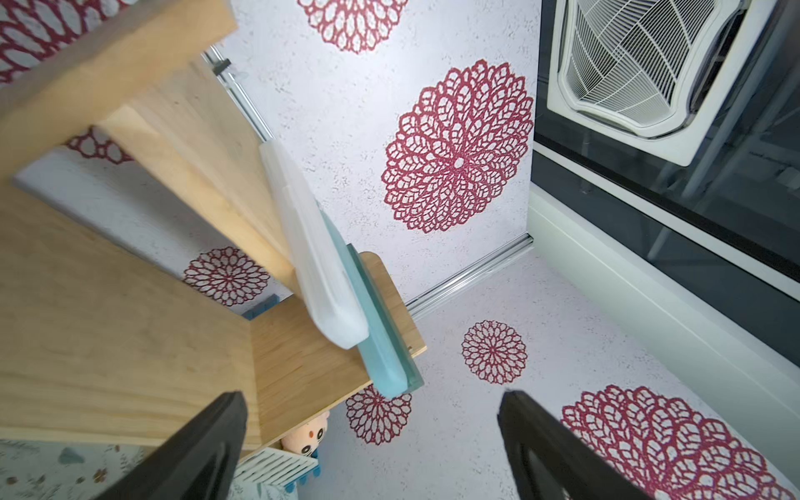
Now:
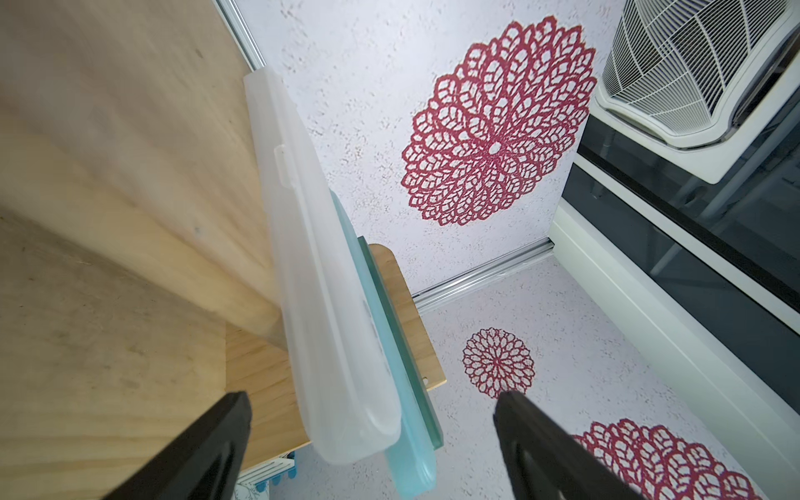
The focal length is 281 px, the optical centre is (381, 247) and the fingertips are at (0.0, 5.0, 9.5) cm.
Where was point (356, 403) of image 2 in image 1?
[335, 306]
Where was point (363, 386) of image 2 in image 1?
[338, 298]
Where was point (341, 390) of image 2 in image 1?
[329, 300]
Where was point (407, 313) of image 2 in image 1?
[394, 300]
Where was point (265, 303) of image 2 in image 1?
[287, 263]
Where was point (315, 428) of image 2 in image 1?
[316, 320]
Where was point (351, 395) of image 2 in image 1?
[332, 302]
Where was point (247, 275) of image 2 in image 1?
[278, 248]
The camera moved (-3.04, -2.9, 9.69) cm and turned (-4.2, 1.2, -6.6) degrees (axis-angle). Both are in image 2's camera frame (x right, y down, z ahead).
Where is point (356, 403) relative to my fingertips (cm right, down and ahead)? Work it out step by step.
Match in image 1: (335, 306)
Lens distortion: small
Without the rotation = (335, 306) rotated by (4.2, -1.2, 6.6) degrees = (324, 279)
Disparity in y = 279 - 403 = -124 px
Pixels from centre = 279 - 247 = 32 px
Depth = (focal length * move down - pixels from centre * move ahead) / disparity = (281 * (-2.9) - 32 * 9.69) / (-124) = (-814.9 - 310.08) / (-124) = -1124.98 / (-124) = 9.1 cm
Right of the camera ≈ -0.8 cm
Down from the camera ≈ 4.7 cm
Offset = (right, down, depth) - fingertips = (-0.8, 4.7, 9.1) - (0.0, 5.0, 9.5) = (-0.8, -0.3, -0.4) cm
Would the fingertips close on that exact spot? yes
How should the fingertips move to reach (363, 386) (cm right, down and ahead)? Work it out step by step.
Match in image 1: (338, 298)
Lens distortion: small
Without the rotation = (338, 298) rotated by (4.2, -1.2, 6.6) degrees = (328, 272)
Disparity in y = 272 - 386 = -114 px
Pixels from centre = 272 - 247 = 25 px
Depth = (focal length * move down - pixels from centre * move ahead) / disparity = (281 * (-2.9) - 25 * 9.69) / (-114) = (-814.9 - 242.25) / (-114) = -1057.15 / (-114) = 9.3 cm
Right of the camera ≈ -0.6 cm
Down from the camera ≈ 4.3 cm
Offset = (right, down, depth) - fingertips = (-0.6, 4.3, 9.3) - (0.0, 5.0, 9.5) = (-0.6, -0.7, -0.2) cm
Would the fingertips close on that exact spot? yes
